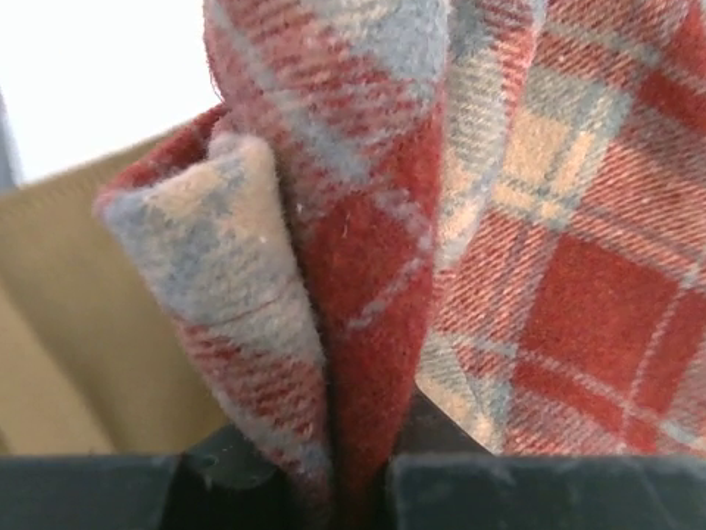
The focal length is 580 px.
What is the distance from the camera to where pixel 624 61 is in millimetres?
143

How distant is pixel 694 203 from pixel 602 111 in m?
0.037

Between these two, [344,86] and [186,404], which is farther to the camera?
[186,404]

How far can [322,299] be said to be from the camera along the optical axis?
77mm

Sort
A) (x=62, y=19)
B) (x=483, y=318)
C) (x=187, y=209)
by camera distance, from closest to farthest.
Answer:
(x=187, y=209)
(x=483, y=318)
(x=62, y=19)

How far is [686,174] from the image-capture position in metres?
0.151

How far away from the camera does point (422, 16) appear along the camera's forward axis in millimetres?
73

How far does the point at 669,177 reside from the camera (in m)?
0.151

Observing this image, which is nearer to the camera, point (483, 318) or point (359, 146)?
point (359, 146)

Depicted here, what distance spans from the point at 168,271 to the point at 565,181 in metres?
0.113

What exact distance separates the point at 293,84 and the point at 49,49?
7.97 inches

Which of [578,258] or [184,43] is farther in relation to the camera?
[184,43]

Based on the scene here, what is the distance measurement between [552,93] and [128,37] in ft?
0.554

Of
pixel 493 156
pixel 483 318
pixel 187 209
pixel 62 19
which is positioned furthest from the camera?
pixel 62 19

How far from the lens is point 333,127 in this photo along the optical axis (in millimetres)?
73

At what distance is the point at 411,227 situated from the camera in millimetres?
74

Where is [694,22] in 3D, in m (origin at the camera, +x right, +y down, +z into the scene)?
(0.085, -0.060, 0.141)

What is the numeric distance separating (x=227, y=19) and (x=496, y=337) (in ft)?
0.339

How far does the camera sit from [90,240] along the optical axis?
0.163m

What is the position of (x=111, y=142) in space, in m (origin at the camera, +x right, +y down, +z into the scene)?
(-0.097, -0.049, 0.237)

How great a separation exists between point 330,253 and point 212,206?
0.64 inches

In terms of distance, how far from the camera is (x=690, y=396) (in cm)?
16.3

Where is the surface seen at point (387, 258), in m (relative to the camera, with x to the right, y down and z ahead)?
(0.005, -0.001, 0.075)
